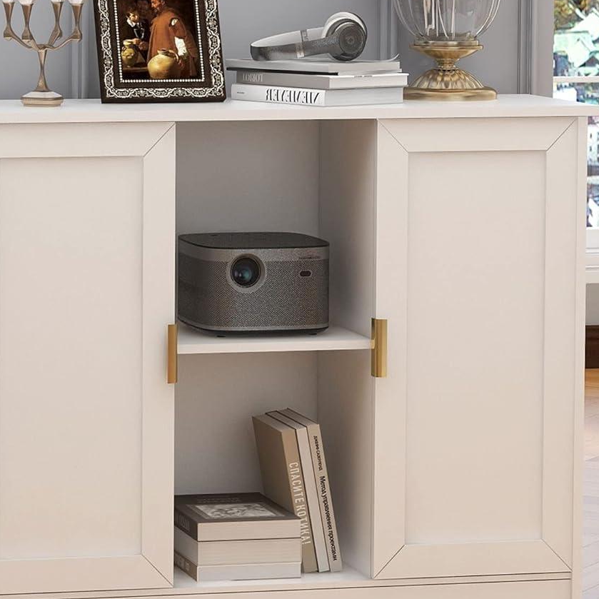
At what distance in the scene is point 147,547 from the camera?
17.2 feet

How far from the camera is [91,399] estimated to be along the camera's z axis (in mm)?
5183

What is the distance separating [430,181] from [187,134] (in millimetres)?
750

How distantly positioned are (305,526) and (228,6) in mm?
1154

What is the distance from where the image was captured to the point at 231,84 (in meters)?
5.83

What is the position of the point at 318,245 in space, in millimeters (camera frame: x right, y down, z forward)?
(38, -108, 5461)

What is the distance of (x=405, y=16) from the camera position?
5.78m

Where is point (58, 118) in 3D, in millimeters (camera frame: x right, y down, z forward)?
(-438, -329, 5006)

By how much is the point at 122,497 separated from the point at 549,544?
2.88 ft

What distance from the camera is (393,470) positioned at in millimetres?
5363

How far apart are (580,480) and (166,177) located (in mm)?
1059

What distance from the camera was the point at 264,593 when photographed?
17.6ft

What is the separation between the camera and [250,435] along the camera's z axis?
19.6ft

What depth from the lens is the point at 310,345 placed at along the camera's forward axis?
17.5 ft

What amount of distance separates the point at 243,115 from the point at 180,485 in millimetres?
1094

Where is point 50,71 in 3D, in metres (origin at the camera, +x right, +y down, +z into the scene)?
(-0.52, -0.48, 5.78)

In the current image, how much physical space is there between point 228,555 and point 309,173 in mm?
992

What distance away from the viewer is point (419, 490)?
5.40 metres
